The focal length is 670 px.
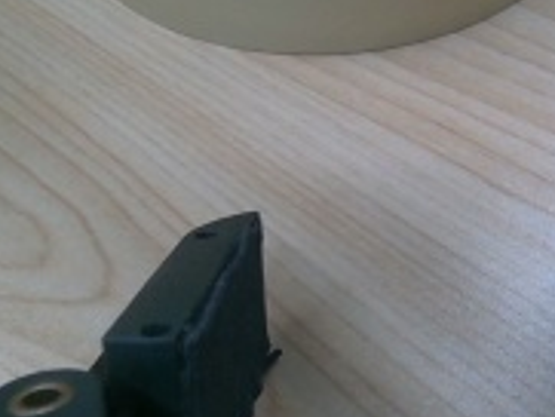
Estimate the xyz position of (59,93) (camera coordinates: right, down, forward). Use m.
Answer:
(-0.043, -0.023, 0.145)

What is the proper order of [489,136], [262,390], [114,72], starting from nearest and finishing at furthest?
[262,390] → [489,136] → [114,72]

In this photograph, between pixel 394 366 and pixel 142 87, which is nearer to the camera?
pixel 394 366

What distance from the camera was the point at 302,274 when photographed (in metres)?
0.116

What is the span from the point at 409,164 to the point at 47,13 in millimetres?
89

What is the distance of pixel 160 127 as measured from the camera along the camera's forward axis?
0.449 feet

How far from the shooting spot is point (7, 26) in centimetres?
15.8

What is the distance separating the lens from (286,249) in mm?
119

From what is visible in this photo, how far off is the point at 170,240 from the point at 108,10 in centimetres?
6.3

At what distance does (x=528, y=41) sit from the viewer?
0.446 feet

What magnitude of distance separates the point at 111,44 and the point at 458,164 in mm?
79

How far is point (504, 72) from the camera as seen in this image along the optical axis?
133 mm

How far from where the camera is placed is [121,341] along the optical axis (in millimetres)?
64

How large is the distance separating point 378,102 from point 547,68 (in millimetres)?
36

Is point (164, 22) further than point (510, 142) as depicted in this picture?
Yes

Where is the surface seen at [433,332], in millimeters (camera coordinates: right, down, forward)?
(26, 20, 106)

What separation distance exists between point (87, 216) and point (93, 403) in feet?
0.233

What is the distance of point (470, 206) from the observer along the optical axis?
0.117m

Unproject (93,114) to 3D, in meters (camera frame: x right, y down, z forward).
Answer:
(-0.036, -0.019, 0.141)

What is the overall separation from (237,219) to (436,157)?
0.050 metres

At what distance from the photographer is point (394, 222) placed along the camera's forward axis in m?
0.118

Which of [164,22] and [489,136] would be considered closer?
[489,136]

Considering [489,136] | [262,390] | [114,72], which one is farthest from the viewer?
[114,72]
